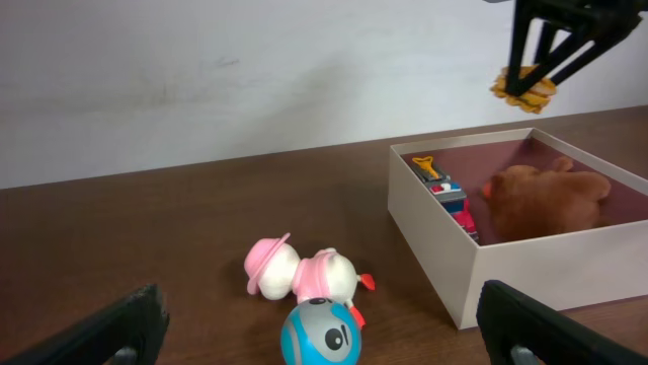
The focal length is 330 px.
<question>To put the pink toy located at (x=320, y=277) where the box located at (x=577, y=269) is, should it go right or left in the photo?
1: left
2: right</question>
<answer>2</answer>
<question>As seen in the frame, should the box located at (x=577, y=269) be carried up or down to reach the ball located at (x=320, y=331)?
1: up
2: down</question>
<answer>2</answer>
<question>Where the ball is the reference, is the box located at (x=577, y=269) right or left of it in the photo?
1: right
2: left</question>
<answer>1</answer>
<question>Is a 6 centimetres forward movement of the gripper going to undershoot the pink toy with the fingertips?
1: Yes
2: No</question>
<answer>1</answer>
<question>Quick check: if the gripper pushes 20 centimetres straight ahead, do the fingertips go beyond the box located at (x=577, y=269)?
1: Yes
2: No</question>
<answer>1</answer>
